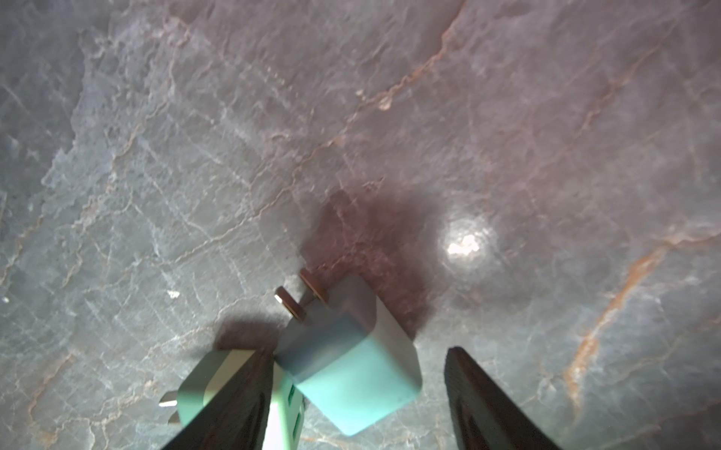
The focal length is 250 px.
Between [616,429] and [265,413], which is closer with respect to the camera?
[265,413]

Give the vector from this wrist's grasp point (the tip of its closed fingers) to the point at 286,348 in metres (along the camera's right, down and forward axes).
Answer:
(-0.027, -0.005, 0.001)

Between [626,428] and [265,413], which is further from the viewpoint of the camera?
[626,428]

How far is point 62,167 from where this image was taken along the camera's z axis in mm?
113

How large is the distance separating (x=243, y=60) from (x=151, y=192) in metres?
0.07

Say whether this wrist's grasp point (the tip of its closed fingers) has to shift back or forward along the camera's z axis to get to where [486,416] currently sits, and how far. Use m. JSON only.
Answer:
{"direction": "back", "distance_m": 0.029}

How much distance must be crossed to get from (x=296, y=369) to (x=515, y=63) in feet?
0.43

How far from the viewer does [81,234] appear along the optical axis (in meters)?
0.12

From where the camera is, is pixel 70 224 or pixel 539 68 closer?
pixel 539 68

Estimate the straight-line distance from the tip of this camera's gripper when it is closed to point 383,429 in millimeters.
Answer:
64

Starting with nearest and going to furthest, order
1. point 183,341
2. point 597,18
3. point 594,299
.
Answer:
1. point 597,18
2. point 594,299
3. point 183,341

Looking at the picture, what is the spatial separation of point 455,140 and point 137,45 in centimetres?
12.9

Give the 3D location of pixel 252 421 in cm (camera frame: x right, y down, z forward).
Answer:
(-3.4, 6.1, 8.2)

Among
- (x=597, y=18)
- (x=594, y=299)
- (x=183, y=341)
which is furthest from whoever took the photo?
(x=183, y=341)

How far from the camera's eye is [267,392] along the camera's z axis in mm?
91

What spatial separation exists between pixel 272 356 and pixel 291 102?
93 mm

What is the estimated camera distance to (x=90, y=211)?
0.384 ft

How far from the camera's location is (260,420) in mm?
85

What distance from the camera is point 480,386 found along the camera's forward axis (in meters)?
0.07

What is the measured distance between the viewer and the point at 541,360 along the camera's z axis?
4.54 inches

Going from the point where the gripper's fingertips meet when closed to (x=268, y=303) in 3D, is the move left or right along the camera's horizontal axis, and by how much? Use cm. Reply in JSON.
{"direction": "left", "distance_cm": 4.2}

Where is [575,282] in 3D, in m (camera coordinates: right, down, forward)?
(0.093, 0.024, 0.106)

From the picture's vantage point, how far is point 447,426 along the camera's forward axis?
0.419 ft

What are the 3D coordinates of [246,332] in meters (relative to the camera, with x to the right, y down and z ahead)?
(-0.054, 0.051, 0.125)

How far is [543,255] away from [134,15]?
0.18 meters

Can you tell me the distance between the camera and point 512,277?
0.11m

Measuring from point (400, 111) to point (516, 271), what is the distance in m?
0.08
